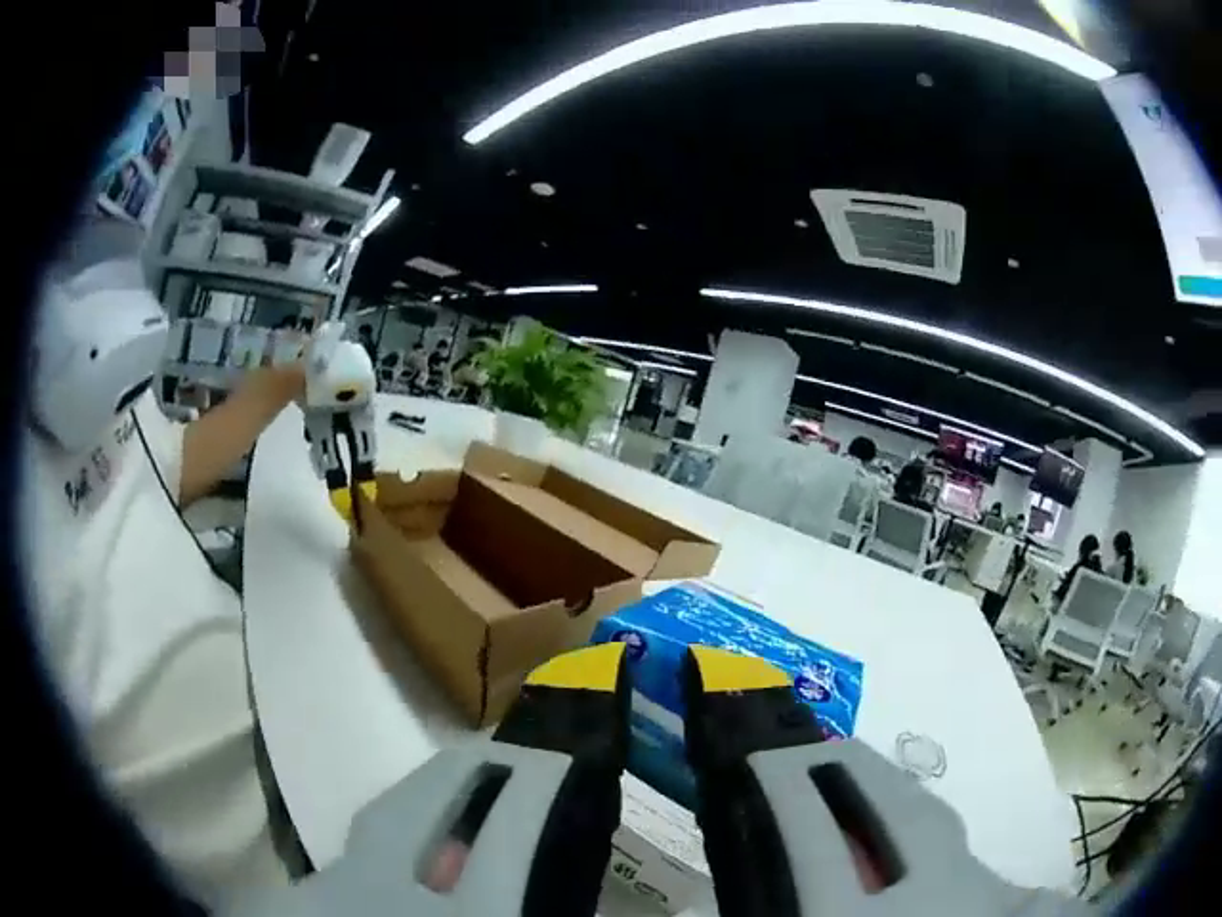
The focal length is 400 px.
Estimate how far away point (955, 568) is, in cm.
414.2
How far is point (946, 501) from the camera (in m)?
2.718
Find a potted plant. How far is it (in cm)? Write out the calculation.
Location: (545, 383)
Endpoints: (492, 404), (598, 365)
Size in pixels = sqrt((598 - 492)^2 + (404 - 365)^2) = 113 px
Real size ≈ 27.8 cm
Distance from the camera = focal length * real size / size in pixels = 400 * 27.8 / 113 = 98.4 cm
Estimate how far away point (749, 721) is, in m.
0.072
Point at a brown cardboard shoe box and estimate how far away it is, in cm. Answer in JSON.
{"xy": [493, 562], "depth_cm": 42.6}
